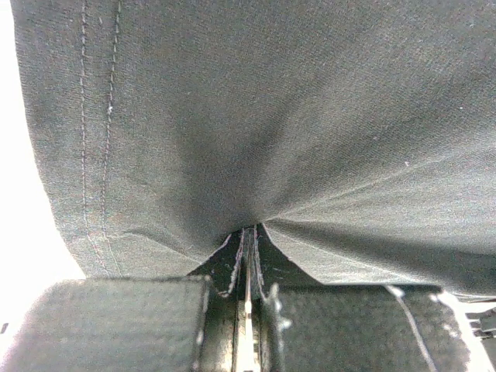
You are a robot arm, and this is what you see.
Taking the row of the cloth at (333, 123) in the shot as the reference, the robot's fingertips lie below it.
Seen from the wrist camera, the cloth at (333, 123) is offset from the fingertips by 2.9 centimeters to the right.
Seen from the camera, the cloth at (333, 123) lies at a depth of 10.2 centimeters.
